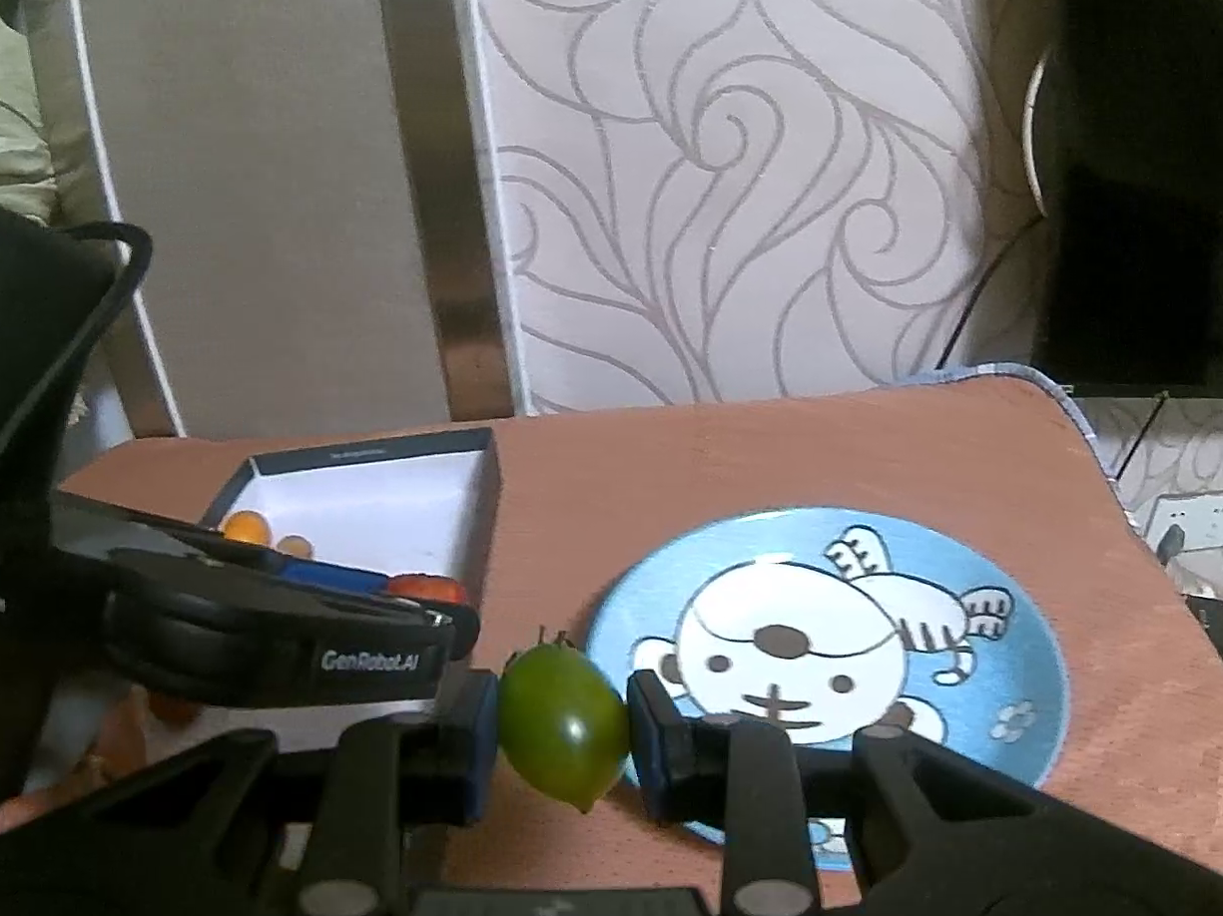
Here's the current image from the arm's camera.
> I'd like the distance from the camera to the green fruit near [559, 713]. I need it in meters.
0.133
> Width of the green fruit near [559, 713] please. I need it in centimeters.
3.0
